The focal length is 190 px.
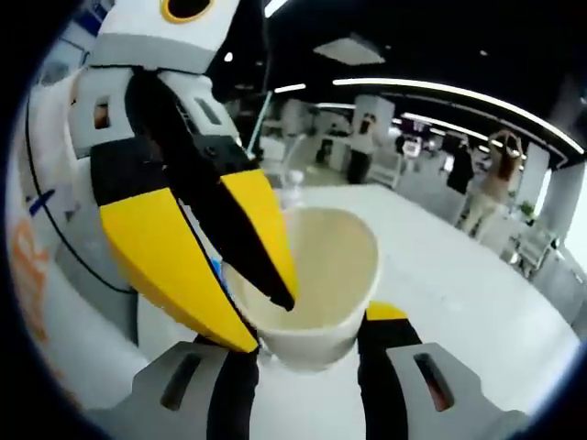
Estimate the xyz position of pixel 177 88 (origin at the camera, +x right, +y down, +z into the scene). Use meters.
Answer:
(-0.063, -0.063, 0.066)

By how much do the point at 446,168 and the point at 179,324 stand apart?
3585 millimetres

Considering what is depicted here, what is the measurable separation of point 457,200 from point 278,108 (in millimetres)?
4375

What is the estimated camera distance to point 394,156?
8.552ft

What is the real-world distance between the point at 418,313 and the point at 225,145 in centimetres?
43.9

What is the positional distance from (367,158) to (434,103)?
232.5cm

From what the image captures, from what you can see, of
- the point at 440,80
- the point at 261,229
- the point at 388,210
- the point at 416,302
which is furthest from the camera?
the point at 440,80

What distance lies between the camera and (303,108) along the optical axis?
4093 mm

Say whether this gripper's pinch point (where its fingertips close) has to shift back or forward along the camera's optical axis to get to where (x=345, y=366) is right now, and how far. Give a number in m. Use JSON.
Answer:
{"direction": "forward", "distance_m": 0.094}

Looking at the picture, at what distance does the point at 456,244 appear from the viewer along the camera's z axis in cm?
60.9

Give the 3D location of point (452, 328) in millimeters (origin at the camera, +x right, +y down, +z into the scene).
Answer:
(320, 246, 270)

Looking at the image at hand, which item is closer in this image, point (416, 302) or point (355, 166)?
point (416, 302)

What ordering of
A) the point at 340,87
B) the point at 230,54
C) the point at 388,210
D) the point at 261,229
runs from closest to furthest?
the point at 261,229 → the point at 388,210 → the point at 230,54 → the point at 340,87

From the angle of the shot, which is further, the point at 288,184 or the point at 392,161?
the point at 392,161

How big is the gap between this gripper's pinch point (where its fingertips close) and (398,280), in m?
0.370

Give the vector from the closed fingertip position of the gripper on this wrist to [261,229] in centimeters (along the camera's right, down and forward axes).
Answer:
(-2.5, -5.0, -6.4)

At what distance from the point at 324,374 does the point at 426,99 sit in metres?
4.979

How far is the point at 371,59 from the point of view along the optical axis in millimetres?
2330

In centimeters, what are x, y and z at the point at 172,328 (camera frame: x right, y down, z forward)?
(-21.1, 18.4, 21.9)

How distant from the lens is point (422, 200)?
996 mm

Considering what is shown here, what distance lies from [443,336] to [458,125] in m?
4.820

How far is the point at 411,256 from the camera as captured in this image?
1.658ft

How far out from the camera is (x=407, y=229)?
2.157 ft

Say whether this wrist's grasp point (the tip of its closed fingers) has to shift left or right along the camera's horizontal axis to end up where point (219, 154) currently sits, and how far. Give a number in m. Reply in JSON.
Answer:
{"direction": "left", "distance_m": 0.042}

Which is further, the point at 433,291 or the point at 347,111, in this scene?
the point at 347,111

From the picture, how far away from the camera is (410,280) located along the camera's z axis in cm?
41.3

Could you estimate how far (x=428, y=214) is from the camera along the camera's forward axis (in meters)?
0.852
